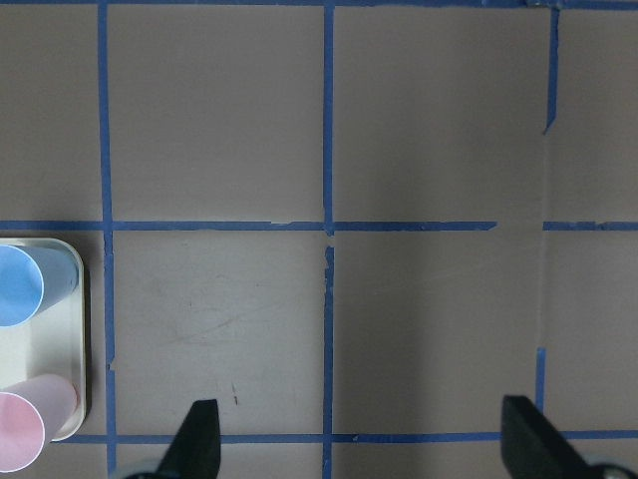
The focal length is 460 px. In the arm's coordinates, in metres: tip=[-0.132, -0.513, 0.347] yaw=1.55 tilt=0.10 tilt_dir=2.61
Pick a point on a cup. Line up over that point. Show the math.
Cup: pixel (36, 406)
Going straight down, the gripper lands at: (321, 284)
Gap right in the picture ≈ -0.266 m
Gap up in the picture ≈ -0.096 m
Picture right, in the arm's axes = (cos(yaw), sin(yaw)) = (cos(1.55), sin(1.55)) = (0.021, 1.000)
Picture up, in the arm's axes = (-sin(yaw), cos(yaw)) = (-1.000, 0.021)
Move = gap right × picture right + gap up × picture up = -0.266 × (0.021, 1.000) + (-0.096) × (-1.000, 0.021) = (0.090, -0.268) m
Goal = tip + move = (-0.132, -0.513) + (0.090, -0.268) = (-0.042, -0.781) m
Distance to move = √(0.090² + (-0.268)²) = 0.283 m
Lined up to begin with (within 0.02 m)? 0.283 ≥ 0.02, so no
